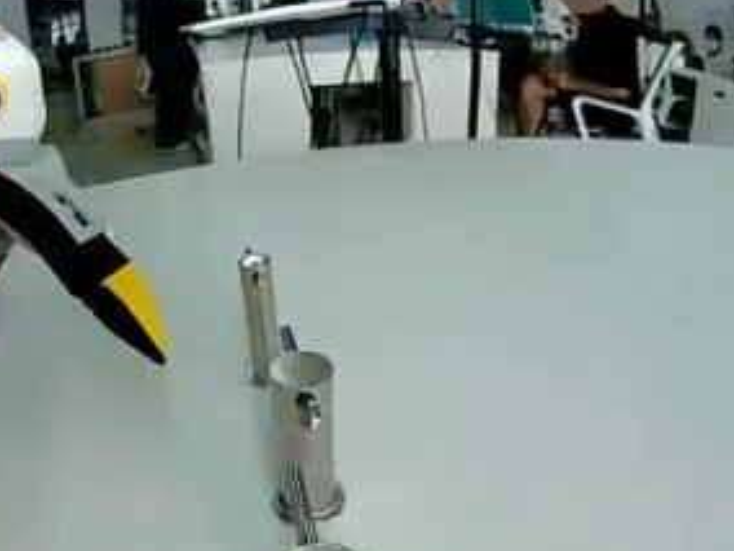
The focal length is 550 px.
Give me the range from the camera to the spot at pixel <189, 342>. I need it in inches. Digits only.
11.2
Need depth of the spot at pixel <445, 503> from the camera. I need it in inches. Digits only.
7.5
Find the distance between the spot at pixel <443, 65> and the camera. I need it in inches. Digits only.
77.6
